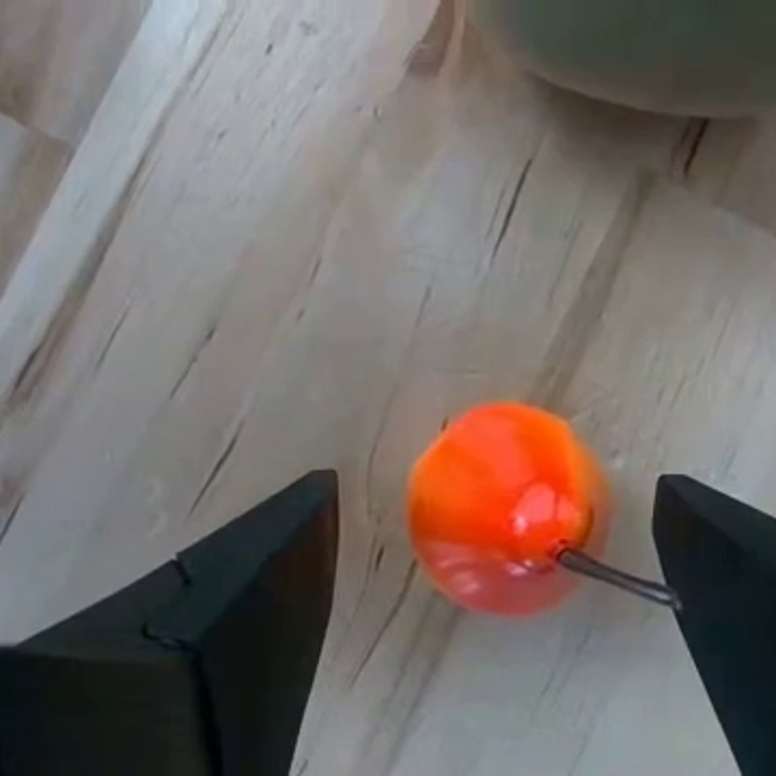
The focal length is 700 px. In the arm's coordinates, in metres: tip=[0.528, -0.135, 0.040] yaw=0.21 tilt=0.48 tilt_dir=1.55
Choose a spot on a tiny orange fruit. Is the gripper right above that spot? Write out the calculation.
Tiny orange fruit: at (505, 511)
Where the gripper would land: (498, 515)
Offset right in the picture ≈ -0.002 m
Offset up in the picture ≈ 0.001 m
Picture right, in the arm's axes = (cos(yaw), sin(yaw)) = (cos(0.21), sin(0.21)) = (0.978, 0.208)
Picture up, in the arm's axes = (-sin(yaw), cos(yaw)) = (-0.208, 0.978)
Move = offset right · picture right + offset up · picture up = -0.002 · (0.978, 0.208) + 0.001 · (-0.208, 0.978) = (-0.002, 0.001) m
New position = tip + move = (0.528, -0.135) + (-0.002, 0.001) = (0.526, -0.134) m
Distance to move = √((-0.002)² + 0.001²) = 0.002 m
Lined up (within 0.02 m)? 0.002 < 0.02, so yes
